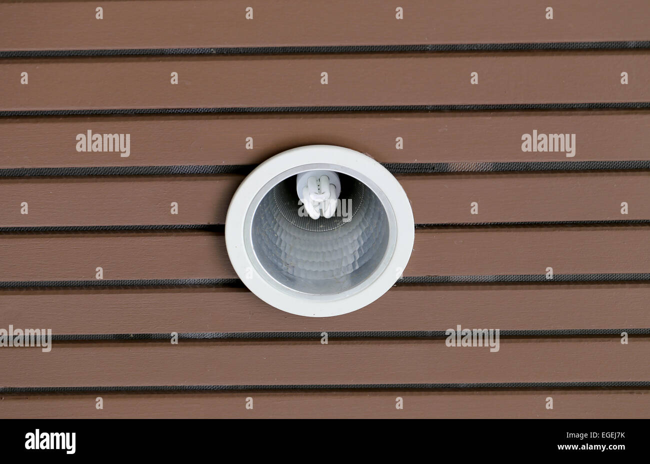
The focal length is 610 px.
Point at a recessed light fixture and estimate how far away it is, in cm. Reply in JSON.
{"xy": [319, 231], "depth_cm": 58.4}
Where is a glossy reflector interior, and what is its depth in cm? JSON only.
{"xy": [320, 239], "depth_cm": 58.2}
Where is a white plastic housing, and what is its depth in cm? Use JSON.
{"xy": [296, 167], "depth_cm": 53.3}
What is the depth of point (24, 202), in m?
0.554
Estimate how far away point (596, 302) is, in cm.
56.7
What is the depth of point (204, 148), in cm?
54.8
